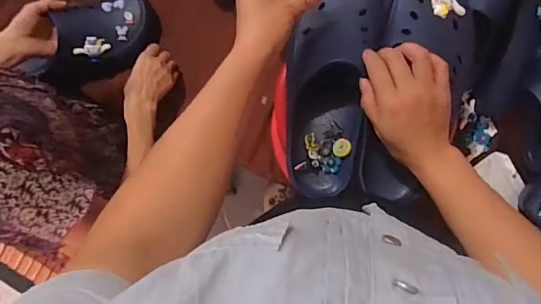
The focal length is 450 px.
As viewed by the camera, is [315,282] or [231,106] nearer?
[315,282]

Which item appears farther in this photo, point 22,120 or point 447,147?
point 22,120

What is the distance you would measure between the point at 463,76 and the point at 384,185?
173 mm

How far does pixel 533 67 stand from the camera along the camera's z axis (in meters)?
0.730

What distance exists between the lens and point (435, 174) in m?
0.470

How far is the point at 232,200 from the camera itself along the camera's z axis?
146.6cm

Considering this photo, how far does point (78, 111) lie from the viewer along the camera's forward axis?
0.760 m

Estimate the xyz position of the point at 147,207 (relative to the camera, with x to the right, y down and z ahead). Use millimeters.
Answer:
(-102, 47, 391)

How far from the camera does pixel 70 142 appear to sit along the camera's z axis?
717mm

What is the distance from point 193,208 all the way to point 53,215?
0.760 feet

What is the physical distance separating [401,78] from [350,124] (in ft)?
0.350

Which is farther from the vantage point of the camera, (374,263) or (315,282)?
(374,263)

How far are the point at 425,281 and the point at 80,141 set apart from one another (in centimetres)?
62.2

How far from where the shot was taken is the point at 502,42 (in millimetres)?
734

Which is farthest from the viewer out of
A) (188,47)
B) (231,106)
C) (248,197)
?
(248,197)

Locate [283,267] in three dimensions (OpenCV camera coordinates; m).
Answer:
(0.008, 0.065, 0.251)

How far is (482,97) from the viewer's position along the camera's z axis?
31.18 inches

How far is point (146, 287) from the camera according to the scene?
0.767ft

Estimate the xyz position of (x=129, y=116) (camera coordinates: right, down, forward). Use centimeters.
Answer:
(-23.0, -6.0, 77.3)

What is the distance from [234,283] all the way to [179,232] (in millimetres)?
168

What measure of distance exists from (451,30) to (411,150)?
0.573 ft

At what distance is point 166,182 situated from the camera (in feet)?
1.319

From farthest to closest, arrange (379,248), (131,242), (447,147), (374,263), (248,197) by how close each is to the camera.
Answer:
(248,197)
(447,147)
(131,242)
(379,248)
(374,263)
